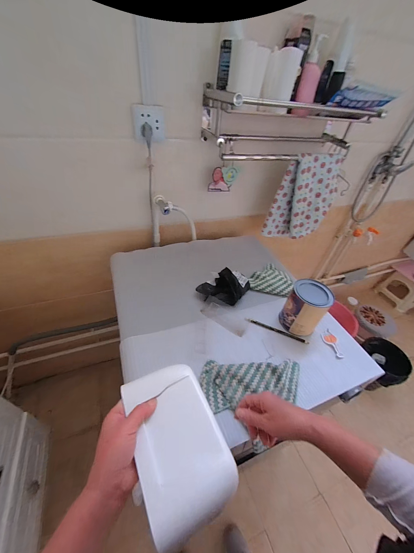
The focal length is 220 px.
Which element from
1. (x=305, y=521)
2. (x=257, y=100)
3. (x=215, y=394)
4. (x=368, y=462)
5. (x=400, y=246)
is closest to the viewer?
(x=368, y=462)

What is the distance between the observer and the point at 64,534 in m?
0.218

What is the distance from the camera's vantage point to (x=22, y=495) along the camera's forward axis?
0.604m

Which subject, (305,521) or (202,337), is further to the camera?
(305,521)

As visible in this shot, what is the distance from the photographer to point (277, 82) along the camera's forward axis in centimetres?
56.2

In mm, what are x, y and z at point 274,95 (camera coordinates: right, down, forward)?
(178, -475, 578)

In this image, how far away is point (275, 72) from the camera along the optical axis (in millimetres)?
549

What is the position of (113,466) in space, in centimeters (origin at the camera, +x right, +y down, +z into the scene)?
(-10.5, 21.3, 24.7)

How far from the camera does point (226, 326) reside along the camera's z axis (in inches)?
23.17

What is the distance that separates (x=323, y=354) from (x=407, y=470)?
31.5 centimetres

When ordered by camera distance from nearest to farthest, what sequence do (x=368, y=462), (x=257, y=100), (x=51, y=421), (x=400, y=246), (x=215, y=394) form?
(x=368, y=462) < (x=215, y=394) < (x=257, y=100) < (x=51, y=421) < (x=400, y=246)

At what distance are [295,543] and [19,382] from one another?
1.376 metres

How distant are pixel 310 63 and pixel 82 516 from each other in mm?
1040

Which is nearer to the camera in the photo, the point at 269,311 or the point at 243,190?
the point at 269,311

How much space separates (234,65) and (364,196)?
0.975 metres

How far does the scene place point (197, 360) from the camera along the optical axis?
51.6cm

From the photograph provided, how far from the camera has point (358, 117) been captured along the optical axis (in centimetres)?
70.9

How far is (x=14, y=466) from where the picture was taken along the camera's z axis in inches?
23.82

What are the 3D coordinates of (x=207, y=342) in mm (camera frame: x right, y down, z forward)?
(0, 164, 548)

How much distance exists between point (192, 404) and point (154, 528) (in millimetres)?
120

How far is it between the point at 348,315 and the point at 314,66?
1465mm

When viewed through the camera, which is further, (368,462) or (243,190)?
(243,190)

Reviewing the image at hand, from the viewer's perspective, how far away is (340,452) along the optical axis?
27.7cm
